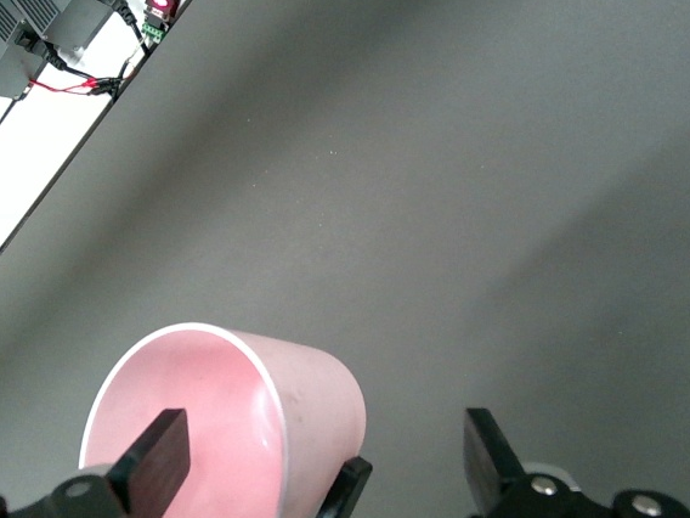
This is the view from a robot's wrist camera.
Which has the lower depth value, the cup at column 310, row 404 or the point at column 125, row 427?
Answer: the cup at column 310, row 404
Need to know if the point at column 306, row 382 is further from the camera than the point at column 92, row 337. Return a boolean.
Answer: false
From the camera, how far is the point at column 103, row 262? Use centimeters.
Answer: 62.9 centimetres
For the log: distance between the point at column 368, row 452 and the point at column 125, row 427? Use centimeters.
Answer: 44.3 centimetres
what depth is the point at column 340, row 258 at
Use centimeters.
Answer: 53.7 centimetres
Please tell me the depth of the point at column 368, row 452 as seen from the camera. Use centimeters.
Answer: 56.0 centimetres
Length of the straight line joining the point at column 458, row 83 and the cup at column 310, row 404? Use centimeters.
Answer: 42.2 centimetres
